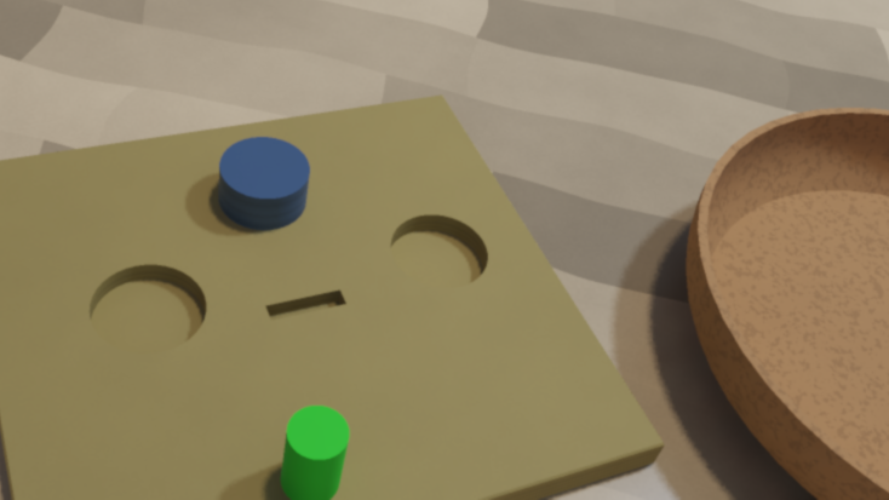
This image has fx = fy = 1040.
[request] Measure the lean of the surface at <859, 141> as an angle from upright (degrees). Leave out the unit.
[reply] 12
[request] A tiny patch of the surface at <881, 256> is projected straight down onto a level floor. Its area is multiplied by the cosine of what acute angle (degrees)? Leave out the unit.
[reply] 0
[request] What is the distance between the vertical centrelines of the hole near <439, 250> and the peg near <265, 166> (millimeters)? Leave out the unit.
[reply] 49
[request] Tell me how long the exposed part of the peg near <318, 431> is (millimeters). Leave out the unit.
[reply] 18
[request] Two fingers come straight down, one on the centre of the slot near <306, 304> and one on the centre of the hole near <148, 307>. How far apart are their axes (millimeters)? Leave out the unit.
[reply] 37
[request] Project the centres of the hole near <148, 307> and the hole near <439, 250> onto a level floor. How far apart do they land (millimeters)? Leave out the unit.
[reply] 75
